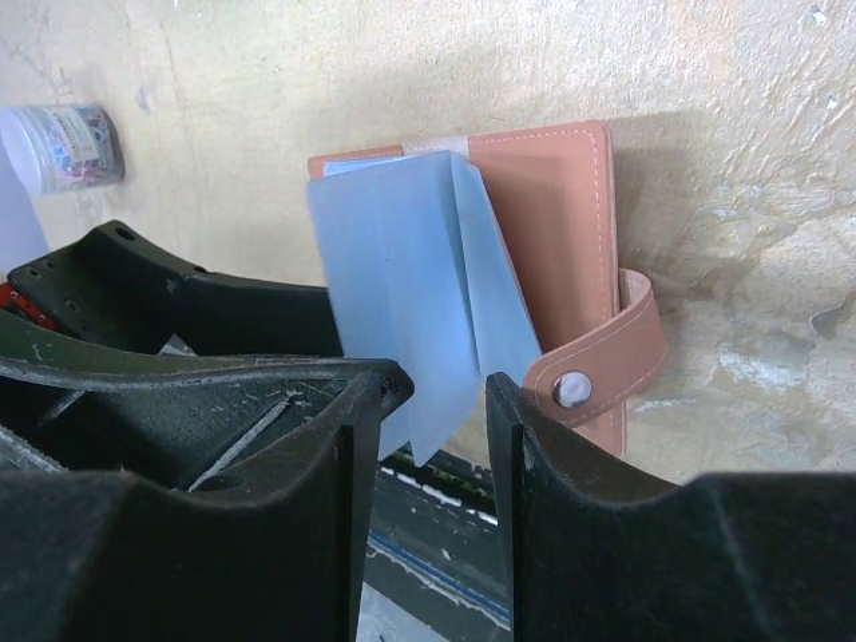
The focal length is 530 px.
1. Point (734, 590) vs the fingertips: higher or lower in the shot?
Point (734, 590) is lower in the shot.
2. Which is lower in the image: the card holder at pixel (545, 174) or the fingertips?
In the image, the fingertips appear lower than the card holder at pixel (545, 174).
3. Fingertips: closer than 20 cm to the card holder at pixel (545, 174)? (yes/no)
yes
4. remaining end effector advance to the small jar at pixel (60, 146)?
Looks like 23.3 cm.
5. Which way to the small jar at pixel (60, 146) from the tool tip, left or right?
Easy: left.
